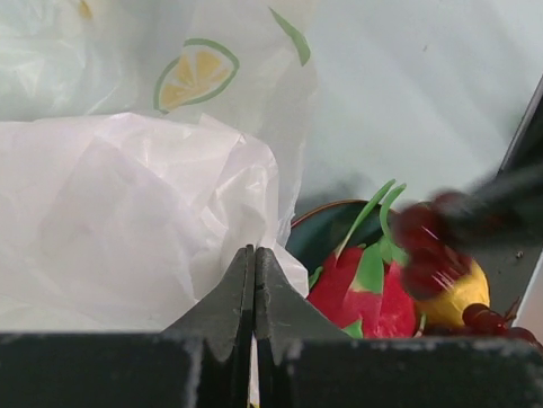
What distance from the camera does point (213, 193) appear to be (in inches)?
6.07

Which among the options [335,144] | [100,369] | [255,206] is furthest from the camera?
[335,144]

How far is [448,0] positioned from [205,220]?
1.354ft

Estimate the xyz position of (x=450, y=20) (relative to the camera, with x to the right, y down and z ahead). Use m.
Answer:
(0.181, -0.187, 0.445)

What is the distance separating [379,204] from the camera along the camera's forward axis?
0.360 metres

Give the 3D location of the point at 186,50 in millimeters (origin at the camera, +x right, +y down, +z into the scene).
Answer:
(-61, -110, 307)

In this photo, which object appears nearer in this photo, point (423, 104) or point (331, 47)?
point (331, 47)

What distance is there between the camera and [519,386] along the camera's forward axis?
0.031m

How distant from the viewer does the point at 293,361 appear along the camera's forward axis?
1.41 inches

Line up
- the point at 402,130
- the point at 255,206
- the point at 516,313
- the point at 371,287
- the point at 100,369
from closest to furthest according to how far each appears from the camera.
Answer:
1. the point at 100,369
2. the point at 255,206
3. the point at 371,287
4. the point at 402,130
5. the point at 516,313

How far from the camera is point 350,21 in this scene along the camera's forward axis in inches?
15.03

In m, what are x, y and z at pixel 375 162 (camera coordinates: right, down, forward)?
(0.095, -0.039, 0.401)

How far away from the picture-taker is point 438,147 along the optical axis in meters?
0.444

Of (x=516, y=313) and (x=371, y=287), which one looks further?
(x=516, y=313)

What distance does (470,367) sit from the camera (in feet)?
0.105

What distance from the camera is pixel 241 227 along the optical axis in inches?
5.93

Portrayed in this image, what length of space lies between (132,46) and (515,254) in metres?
0.462

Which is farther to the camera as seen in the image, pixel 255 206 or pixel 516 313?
pixel 516 313

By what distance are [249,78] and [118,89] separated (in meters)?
0.094

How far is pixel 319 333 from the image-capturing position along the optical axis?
7.9 cm

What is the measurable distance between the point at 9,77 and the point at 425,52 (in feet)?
1.186

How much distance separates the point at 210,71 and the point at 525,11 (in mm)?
413

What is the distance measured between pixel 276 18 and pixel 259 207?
238mm
